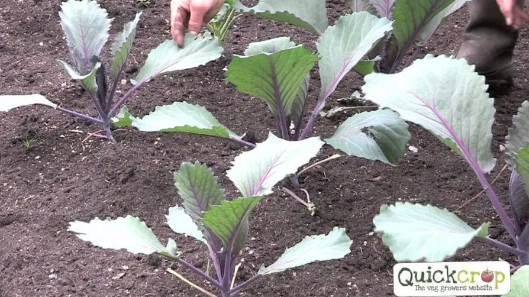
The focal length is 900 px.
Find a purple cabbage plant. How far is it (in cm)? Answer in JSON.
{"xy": [223, 218], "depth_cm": 105.9}
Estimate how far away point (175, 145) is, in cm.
146.9
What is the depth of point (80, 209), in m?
1.364
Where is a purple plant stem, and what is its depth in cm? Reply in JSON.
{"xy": [476, 170], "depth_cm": 111.7}
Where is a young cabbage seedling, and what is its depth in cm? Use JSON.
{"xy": [293, 84], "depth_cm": 126.2}
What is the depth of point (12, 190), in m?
1.413
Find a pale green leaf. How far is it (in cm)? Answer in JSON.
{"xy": [441, 103], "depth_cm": 108.2}
